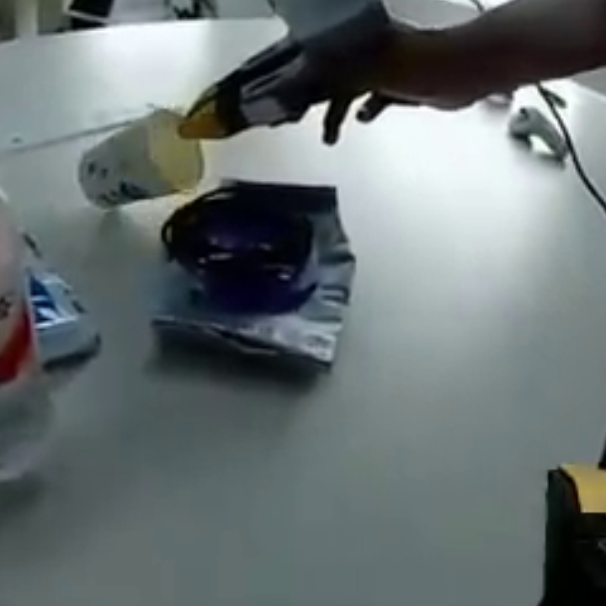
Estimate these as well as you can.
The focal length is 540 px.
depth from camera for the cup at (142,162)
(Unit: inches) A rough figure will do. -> ~15 inches.
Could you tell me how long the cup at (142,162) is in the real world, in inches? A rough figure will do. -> ~4 inches.
